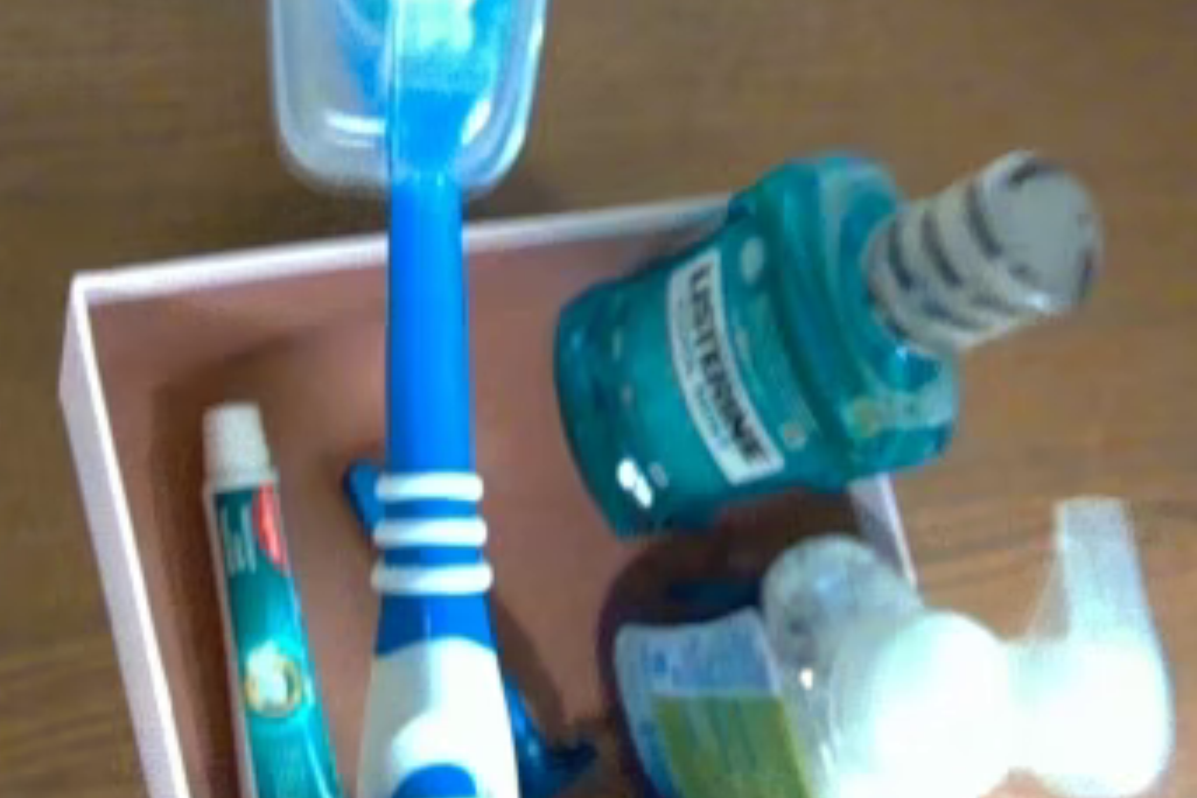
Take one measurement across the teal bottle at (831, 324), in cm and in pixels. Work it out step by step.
True span ≈ 7.4 cm
Opposite edges: (784, 168), (876, 473)
Apparent span = √((876 − 784)² + (473 − 168)²) = 319 px
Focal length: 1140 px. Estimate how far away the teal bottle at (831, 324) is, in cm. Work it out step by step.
Depth = focal length × true span / apparent span = 1140 × 7.4 / 319 = 26.4 cm
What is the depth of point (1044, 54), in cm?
48.0
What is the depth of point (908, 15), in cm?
45.7
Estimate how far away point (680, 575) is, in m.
0.37
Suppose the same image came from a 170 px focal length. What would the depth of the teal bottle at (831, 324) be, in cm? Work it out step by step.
Depth = focal length × true span / apparent span = 170 × 7.4 / 319 = 3.9 cm
